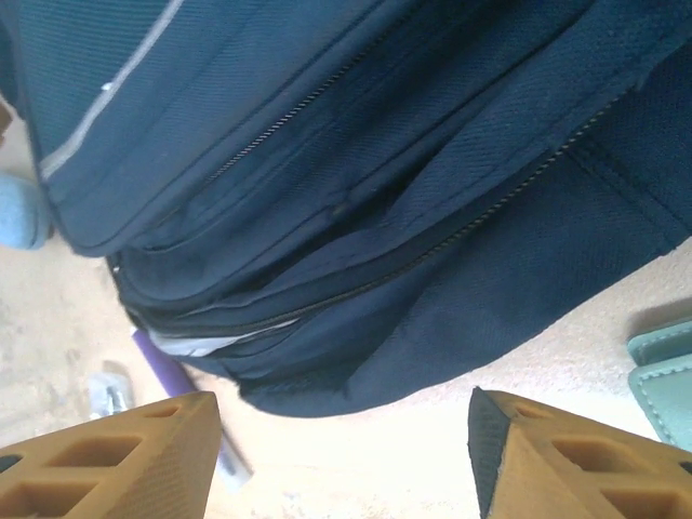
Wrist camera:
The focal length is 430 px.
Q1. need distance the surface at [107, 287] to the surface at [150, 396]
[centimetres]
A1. 9cm

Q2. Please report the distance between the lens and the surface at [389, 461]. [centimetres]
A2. 20cm

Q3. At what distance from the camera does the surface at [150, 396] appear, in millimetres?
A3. 329mm

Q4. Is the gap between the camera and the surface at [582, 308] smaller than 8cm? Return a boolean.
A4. false

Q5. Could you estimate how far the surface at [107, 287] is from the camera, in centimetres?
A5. 34cm

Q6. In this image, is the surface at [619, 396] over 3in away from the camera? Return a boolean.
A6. true

